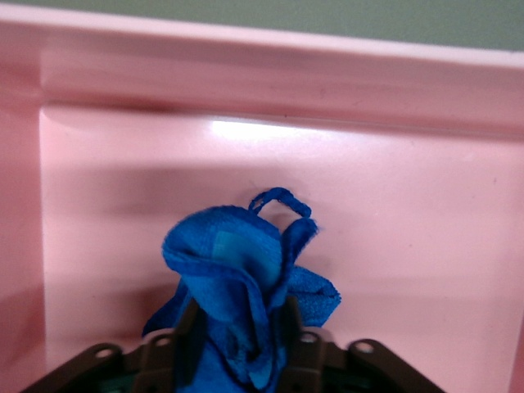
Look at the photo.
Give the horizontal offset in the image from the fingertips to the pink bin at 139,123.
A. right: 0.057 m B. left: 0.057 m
B.

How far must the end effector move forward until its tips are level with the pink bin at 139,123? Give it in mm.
20 mm.

